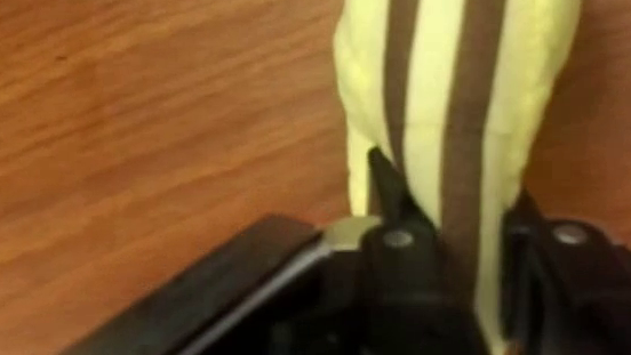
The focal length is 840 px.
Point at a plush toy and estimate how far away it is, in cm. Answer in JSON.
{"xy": [456, 27], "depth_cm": 15.6}
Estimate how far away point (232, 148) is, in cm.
22.2
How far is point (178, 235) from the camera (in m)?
0.229
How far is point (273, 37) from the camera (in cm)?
21.8
